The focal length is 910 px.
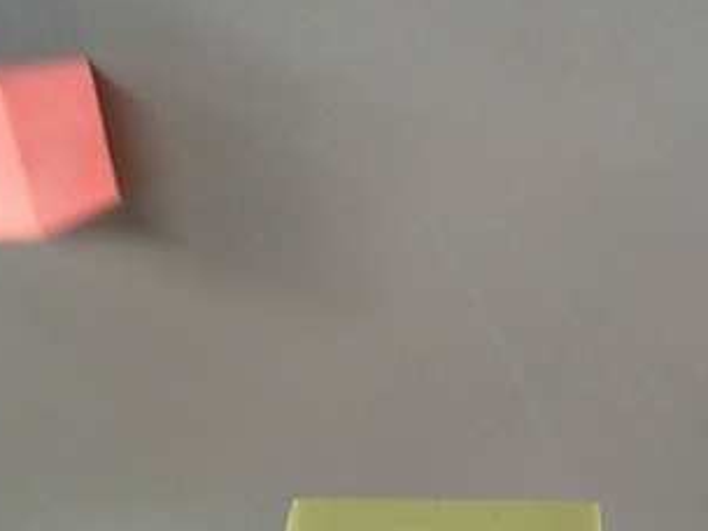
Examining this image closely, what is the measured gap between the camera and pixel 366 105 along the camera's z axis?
388 millimetres

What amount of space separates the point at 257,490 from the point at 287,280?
4.65 inches

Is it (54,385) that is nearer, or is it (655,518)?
(655,518)

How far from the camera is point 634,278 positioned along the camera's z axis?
38.1 cm

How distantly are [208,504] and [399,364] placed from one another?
13.6cm

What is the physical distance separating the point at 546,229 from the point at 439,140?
0.060 m

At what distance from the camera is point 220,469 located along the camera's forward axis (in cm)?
47.2

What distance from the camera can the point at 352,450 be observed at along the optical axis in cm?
44.8

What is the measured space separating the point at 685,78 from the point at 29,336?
33.6cm

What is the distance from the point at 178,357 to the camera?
45.5cm

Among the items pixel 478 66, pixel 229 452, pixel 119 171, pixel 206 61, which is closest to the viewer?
pixel 478 66

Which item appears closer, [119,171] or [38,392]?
[119,171]

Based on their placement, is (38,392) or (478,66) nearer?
(478,66)

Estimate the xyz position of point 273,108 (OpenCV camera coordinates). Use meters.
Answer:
(-0.033, -0.067, 0.400)

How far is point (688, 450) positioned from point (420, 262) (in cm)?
15.3

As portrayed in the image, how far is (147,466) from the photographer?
1.585 feet

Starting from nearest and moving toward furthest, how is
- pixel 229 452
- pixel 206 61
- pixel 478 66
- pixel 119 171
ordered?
pixel 478 66, pixel 206 61, pixel 119 171, pixel 229 452

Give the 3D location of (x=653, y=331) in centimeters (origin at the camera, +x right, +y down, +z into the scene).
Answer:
(13.3, 3.0, 38.7)

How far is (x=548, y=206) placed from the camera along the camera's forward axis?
15.01 inches

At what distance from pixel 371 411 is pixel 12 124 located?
19.7 centimetres

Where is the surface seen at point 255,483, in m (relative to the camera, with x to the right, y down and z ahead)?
(-0.049, 0.111, 0.470)

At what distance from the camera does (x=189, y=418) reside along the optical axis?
0.466 metres

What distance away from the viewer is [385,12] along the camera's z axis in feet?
1.227
